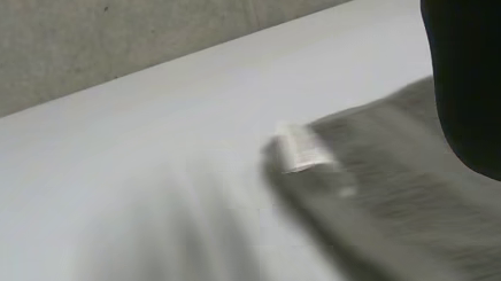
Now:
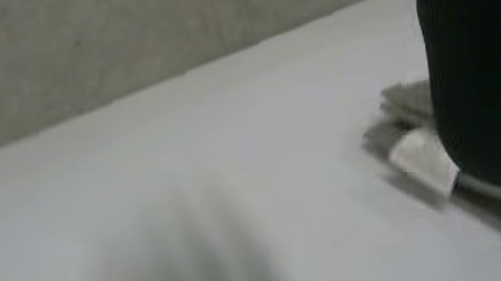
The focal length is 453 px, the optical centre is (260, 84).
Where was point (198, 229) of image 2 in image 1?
[219, 195]
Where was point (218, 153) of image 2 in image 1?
[241, 125]
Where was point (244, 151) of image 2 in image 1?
[266, 125]
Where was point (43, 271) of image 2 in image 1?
[68, 225]
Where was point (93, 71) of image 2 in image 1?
[119, 40]
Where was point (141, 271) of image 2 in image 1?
[164, 230]
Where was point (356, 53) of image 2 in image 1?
[381, 37]
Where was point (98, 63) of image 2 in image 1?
[124, 32]
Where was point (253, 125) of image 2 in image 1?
[276, 100]
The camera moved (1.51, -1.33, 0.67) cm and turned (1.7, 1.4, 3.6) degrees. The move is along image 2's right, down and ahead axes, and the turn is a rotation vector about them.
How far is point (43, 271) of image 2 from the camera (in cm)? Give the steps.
Same point in image 1: (68, 225)
Lens distortion: small
Corrected for the turn = (68, 225) rotated by (-1.7, -1.4, -3.6) degrees = (63, 254)
Shift in x = 63 - 43 = 20 px
Pixels from centre = 63 - 260 = -197 px
Depth = (focal length · move right - pixels from centre · move ahead) / shift = (453 · 1.51 - (-197) · 0.67) / 20 = (684.03 - (-131.99)) / 20 = 816.02 / 20 = 40.8 cm
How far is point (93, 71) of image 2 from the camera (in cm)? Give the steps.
Same point in image 1: (119, 40)
Lens distortion: small
Corrected for the turn = (119, 40) rotated by (-1.7, -1.4, -3.6) degrees = (105, 63)
Shift in x = 105 - 93 = 12 px
Pixels from centre = 105 - 260 = -155 px
Depth = (focal length · move right - pixels from centre · move ahead) / shift = (453 · 1.51 - (-155) · 0.67) / 12 = (684.03 - (-103.85)) / 12 = 787.88 / 12 = 65.7 cm
